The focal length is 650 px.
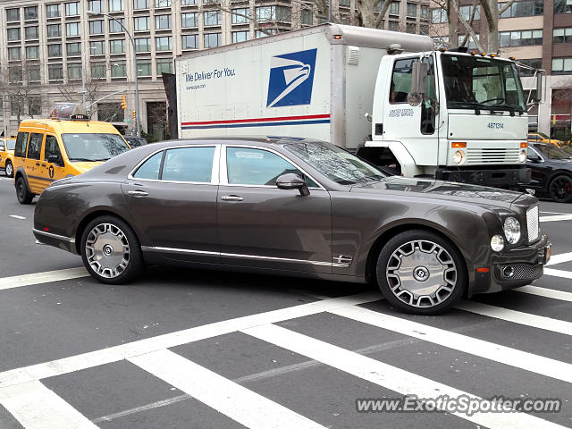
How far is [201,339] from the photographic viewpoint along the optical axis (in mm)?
5113

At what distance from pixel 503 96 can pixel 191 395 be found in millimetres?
8371

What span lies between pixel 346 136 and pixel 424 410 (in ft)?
25.1

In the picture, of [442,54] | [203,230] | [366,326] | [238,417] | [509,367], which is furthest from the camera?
[442,54]

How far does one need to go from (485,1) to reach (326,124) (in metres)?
14.5

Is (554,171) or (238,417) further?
(554,171)

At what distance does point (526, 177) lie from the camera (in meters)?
11.1

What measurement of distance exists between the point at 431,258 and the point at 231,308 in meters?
1.87

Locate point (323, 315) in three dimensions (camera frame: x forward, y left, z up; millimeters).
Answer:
(5723, -335, -887)

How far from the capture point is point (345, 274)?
5938mm

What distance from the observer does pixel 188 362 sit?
4.58 metres

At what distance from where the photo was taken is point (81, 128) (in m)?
15.0

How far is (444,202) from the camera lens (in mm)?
5562

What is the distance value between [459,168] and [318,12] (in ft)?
66.6

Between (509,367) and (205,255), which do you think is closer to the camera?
(509,367)

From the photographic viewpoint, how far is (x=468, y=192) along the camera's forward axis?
5910mm

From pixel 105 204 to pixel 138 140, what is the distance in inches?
852

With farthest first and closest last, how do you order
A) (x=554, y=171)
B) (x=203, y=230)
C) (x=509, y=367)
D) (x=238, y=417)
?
(x=554, y=171)
(x=203, y=230)
(x=509, y=367)
(x=238, y=417)

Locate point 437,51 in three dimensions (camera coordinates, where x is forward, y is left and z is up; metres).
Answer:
(9.93, -2.32, 2.50)

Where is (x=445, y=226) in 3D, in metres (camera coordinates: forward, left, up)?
(5.46, -1.34, -0.10)

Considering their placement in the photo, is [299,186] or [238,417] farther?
[299,186]

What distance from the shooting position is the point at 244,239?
6.30 metres

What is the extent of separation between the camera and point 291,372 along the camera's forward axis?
4.37 meters
